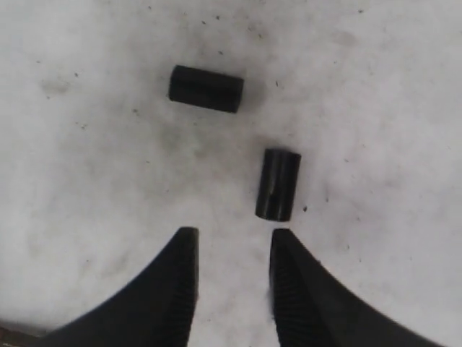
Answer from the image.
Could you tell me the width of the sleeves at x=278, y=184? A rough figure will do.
about 2 centimetres
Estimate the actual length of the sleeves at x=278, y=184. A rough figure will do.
about 3 centimetres
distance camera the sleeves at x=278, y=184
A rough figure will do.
about 17 centimetres
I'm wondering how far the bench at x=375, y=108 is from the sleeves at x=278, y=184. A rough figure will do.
about 6 centimetres
